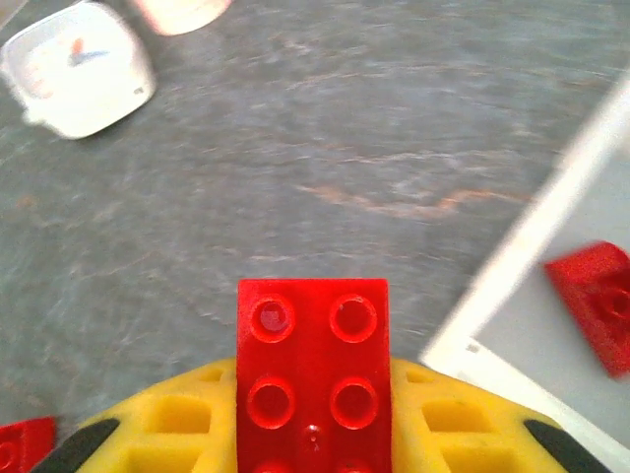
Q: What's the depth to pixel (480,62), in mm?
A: Looks like 264 millimeters.
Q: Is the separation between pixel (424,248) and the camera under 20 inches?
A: yes
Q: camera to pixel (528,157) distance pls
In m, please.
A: Somewhere near 0.236 meters.
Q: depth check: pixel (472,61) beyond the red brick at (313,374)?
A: yes
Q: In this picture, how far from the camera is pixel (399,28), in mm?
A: Approximately 285 millimeters.
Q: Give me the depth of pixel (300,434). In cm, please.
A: 7.2 centimeters or so.
